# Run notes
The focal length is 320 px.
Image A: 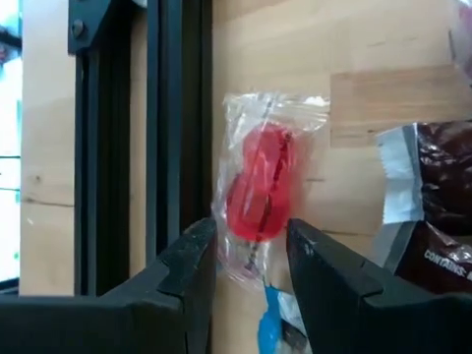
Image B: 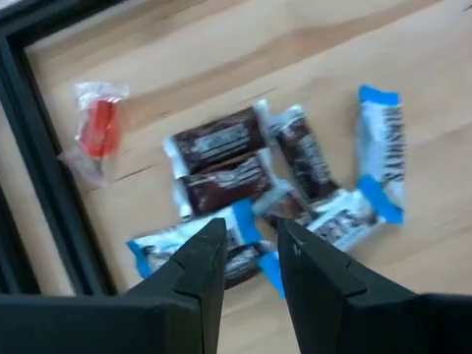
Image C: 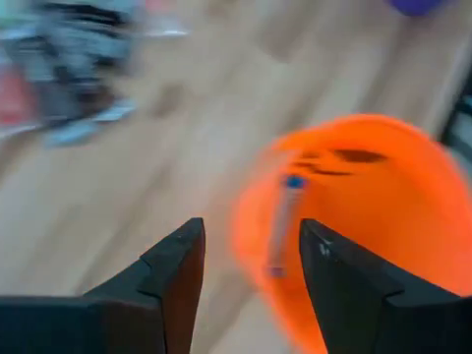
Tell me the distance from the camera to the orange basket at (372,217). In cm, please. ~25.6cm
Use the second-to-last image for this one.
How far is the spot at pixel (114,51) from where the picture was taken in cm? ~24.0cm
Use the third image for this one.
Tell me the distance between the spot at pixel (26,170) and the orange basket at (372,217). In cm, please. ~26.9cm
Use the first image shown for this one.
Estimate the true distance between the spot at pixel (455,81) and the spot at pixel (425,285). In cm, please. ~5.9cm
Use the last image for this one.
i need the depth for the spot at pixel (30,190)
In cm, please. ~23.1cm
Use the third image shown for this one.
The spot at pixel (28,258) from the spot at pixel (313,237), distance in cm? ~22.3cm
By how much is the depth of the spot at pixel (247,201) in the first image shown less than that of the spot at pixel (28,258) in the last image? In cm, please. 10.8cm
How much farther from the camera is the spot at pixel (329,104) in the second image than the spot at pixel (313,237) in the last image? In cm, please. 14.2cm
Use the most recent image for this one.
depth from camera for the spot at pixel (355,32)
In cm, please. ~34.1cm
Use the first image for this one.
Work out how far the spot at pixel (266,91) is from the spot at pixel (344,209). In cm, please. ~5.5cm
